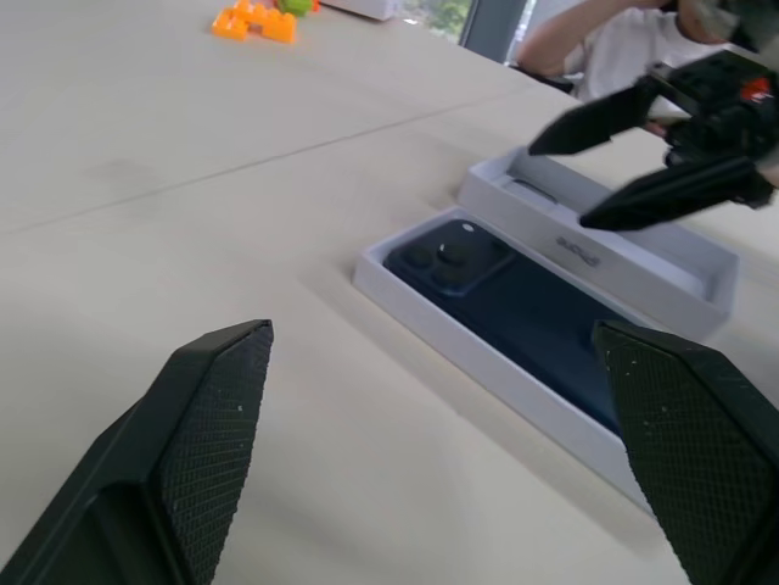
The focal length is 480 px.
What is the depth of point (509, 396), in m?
0.194
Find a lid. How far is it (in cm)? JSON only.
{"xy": [663, 261], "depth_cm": 31.5}
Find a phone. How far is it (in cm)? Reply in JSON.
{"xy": [517, 311], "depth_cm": 21.9}
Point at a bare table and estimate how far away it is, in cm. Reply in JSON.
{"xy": [147, 183], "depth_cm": 25.5}
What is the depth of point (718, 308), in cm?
25.1
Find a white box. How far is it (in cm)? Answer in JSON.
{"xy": [420, 311], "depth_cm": 20.9}
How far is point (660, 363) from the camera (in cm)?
7.8
